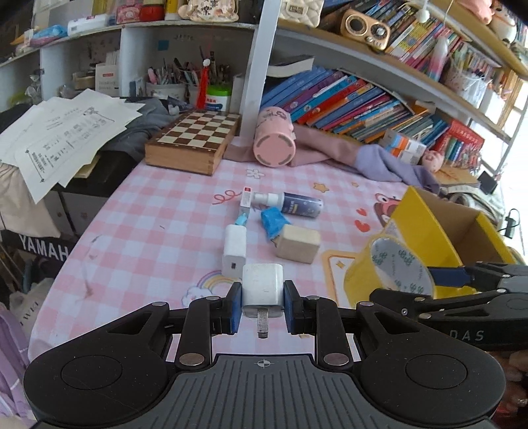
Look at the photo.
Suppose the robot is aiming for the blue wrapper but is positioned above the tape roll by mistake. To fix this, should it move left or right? left
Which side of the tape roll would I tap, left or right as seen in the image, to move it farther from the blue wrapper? left
